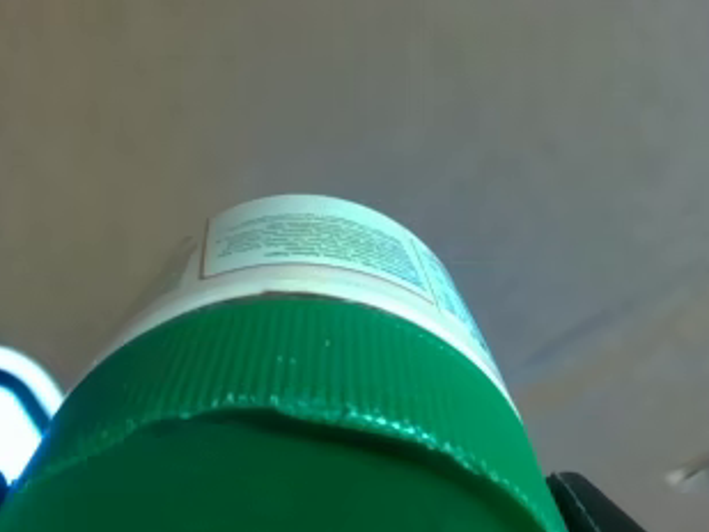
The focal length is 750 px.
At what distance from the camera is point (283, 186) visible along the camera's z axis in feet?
0.796

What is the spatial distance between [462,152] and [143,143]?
0.119m

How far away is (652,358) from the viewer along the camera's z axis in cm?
20.3

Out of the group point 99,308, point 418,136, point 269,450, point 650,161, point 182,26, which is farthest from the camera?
point 99,308

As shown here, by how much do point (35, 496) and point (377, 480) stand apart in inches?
1.26

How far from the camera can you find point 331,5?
0.228 metres

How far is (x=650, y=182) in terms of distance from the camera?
0.197m

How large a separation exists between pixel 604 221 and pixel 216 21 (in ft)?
0.458

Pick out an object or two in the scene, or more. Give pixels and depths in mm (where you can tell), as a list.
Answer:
- green-capped white bottle (287, 501): 68 mm
- pale label (313, 246)

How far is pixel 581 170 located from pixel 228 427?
159mm

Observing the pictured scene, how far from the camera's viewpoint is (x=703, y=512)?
0.203m

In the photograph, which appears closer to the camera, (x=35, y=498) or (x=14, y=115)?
(x=35, y=498)

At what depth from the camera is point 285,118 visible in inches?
9.41

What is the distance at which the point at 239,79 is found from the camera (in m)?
0.244

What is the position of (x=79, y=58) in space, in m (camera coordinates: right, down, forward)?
(-0.105, -0.079, 0.273)

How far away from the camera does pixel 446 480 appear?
0.070 m

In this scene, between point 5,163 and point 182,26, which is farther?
point 5,163

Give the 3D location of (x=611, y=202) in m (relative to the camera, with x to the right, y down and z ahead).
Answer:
(0.068, -0.017, 0.202)
